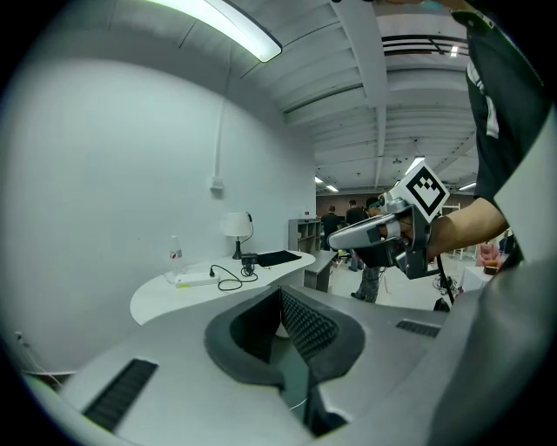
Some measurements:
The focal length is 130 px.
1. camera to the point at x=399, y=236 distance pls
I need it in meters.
0.15 meters.
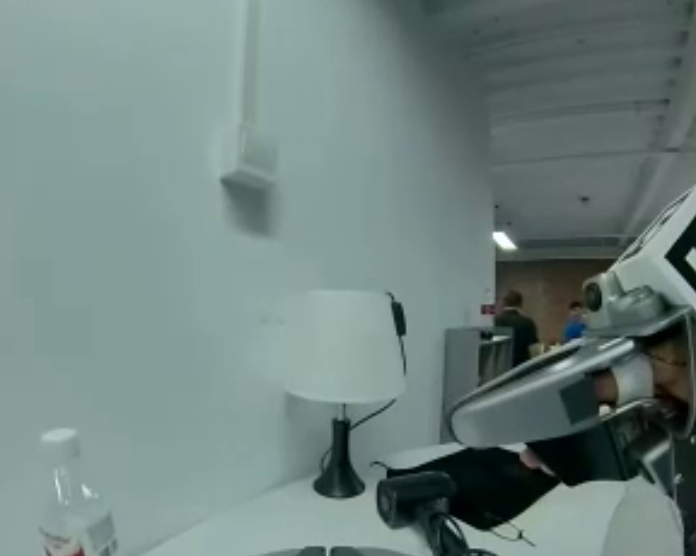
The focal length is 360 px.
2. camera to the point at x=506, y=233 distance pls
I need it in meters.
4.79 meters.
